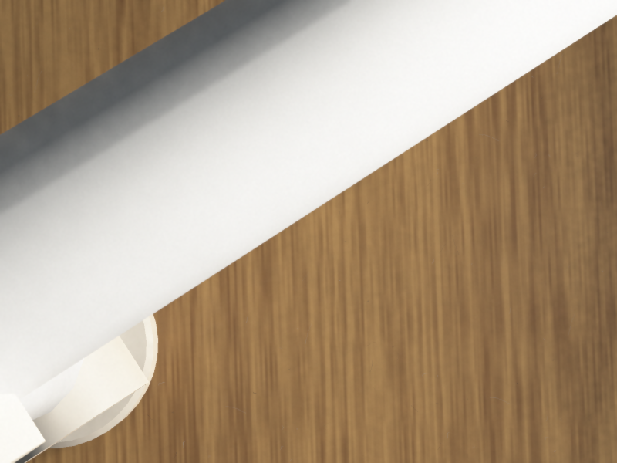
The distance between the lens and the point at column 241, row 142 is 0.415 m.
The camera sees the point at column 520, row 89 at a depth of 0.900 m.
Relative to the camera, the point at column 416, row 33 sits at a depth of 0.428 m.
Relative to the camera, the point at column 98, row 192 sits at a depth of 0.405 m.
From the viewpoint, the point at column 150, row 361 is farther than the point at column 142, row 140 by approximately 0.450 m.
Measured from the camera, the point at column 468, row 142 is 0.898 m away.
